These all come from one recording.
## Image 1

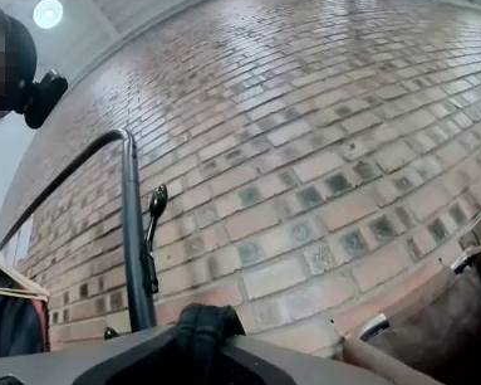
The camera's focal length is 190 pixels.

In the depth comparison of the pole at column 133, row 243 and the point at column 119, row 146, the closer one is the pole at column 133, row 243.
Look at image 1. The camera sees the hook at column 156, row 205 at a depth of 19.6 centimeters.
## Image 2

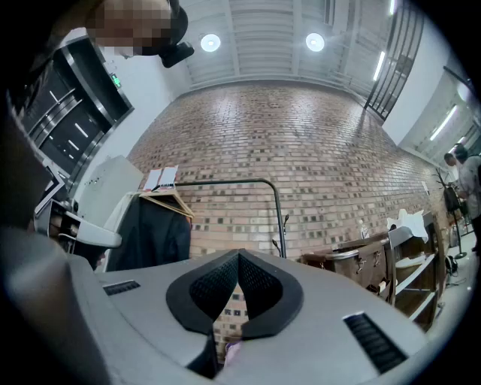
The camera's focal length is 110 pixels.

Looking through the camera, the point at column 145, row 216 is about 59.3 centimeters away.
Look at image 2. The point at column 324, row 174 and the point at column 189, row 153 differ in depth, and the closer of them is the point at column 324, row 174.
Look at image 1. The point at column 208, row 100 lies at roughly 71.5 centimeters from the camera.
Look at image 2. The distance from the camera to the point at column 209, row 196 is 102.1 centimeters.
